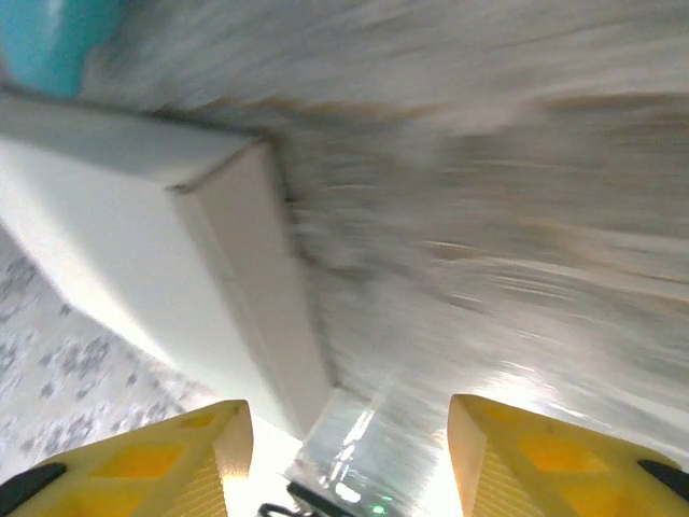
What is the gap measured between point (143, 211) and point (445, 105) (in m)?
0.077

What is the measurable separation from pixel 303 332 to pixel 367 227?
0.060 m

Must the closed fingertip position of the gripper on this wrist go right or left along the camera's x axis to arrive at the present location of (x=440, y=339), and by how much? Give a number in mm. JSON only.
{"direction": "right", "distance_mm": 28}

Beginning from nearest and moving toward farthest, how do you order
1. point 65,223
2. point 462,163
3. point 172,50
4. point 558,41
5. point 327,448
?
point 558,41 → point 462,163 → point 172,50 → point 65,223 → point 327,448

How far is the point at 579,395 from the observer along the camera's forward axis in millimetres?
108

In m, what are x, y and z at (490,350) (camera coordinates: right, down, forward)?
(0.040, 0.026, 0.117)

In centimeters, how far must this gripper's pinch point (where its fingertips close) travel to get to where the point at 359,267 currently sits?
4.7

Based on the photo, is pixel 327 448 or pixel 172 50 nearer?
pixel 172 50

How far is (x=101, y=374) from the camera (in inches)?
18.58

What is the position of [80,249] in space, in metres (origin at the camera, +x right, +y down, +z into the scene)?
(-0.104, -0.004, 0.164)

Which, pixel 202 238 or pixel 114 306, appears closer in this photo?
pixel 202 238

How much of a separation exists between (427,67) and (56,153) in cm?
10.5

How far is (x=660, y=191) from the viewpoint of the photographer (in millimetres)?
68

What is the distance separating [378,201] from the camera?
0.106 metres

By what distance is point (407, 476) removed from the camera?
0.715 ft

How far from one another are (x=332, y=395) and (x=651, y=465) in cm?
15.3

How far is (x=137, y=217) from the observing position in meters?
0.112

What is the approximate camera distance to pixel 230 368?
0.511 feet

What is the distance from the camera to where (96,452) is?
2.69 inches

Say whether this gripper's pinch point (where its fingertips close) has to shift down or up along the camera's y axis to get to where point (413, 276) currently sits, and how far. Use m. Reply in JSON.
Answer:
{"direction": "up", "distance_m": 0.031}

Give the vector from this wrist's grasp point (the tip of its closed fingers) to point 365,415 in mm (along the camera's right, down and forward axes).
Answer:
(8, 38, 104)

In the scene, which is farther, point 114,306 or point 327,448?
point 327,448

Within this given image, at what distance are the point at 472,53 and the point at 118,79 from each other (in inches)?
4.67

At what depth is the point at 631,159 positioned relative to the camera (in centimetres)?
6.7

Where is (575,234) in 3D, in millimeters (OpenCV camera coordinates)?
(45, -5, 81)

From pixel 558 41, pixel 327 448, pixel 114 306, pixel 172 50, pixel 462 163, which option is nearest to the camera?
pixel 558 41

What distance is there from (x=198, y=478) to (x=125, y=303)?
134mm
